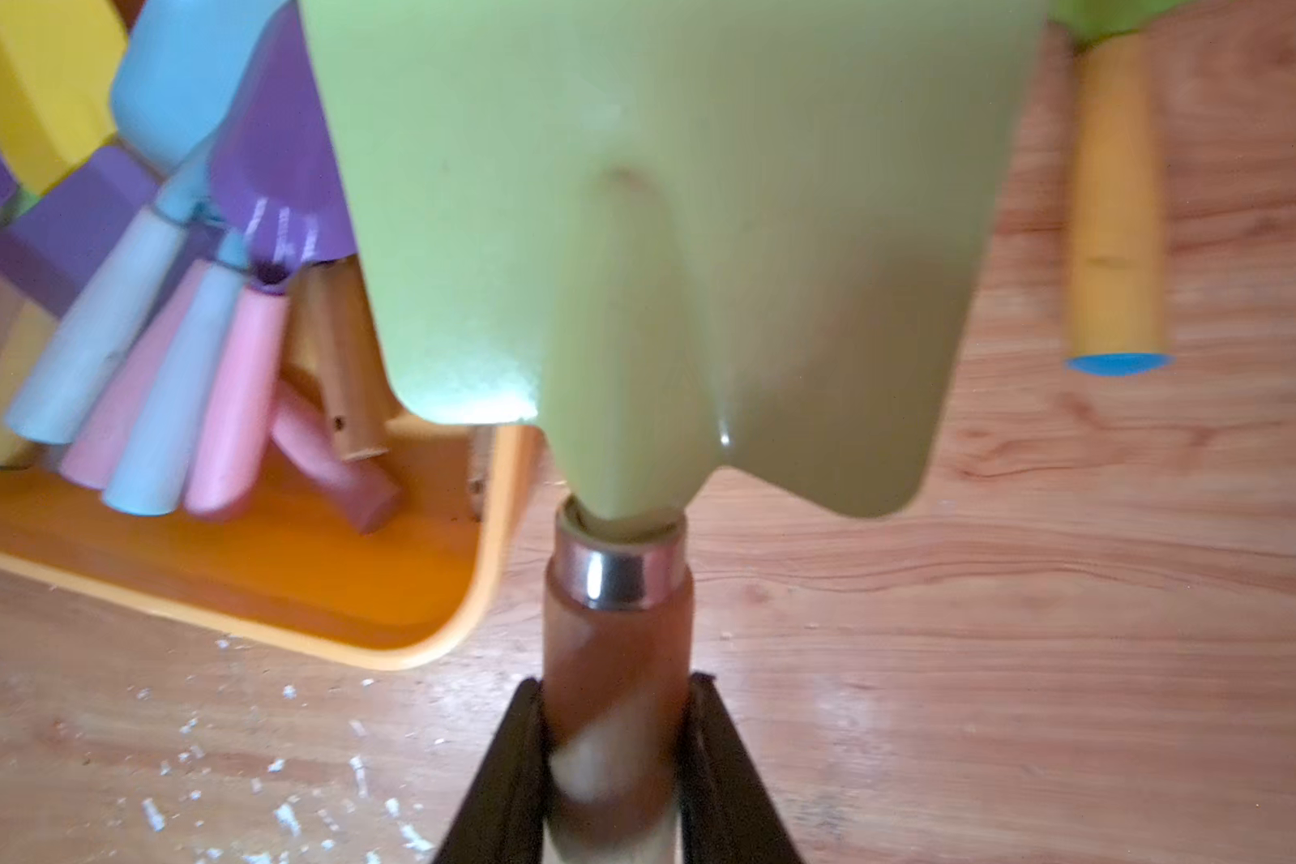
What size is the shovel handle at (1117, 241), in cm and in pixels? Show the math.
Actual size ≈ 10.5 cm
Edges: (1114, 37), (1119, 375)
Size in pixels = √((1119 − 1114)² + (375 − 37)²) = 338 px
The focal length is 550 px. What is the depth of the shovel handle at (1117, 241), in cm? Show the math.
Depth = focal length × actual size / size in pixels = 550 × 10.5 / 338 = 17.1 cm
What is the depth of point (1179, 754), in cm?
21.1
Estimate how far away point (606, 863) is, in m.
0.078
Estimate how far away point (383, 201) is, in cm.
6.7
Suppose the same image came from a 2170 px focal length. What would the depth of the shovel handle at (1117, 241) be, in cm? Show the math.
Depth = focal length × actual size / size in pixels = 2170 × 10.5 / 338 = 67.4 cm
